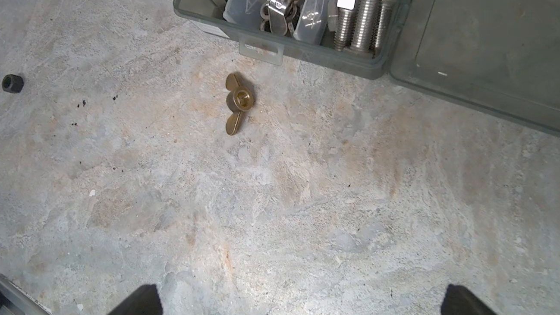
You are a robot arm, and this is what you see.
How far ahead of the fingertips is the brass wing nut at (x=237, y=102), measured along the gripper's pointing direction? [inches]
7.6 inches

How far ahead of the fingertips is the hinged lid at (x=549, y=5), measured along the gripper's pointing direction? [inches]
7.1 inches

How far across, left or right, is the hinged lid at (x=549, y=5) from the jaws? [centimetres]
Right 19.8 centimetres

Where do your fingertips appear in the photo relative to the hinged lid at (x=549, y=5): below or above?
Below

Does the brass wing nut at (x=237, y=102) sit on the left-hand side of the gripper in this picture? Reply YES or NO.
YES

